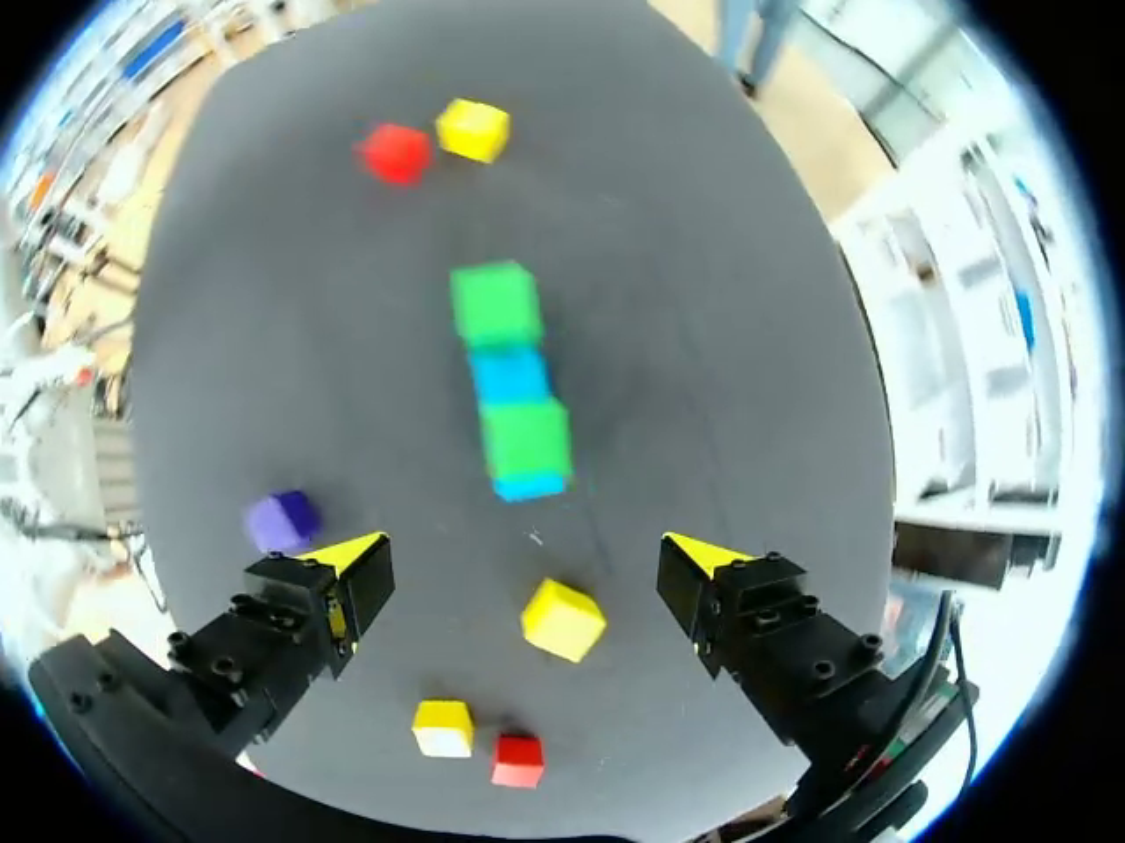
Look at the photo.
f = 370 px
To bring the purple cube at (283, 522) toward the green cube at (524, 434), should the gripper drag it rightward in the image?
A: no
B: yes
B
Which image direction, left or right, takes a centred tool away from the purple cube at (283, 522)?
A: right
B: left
A
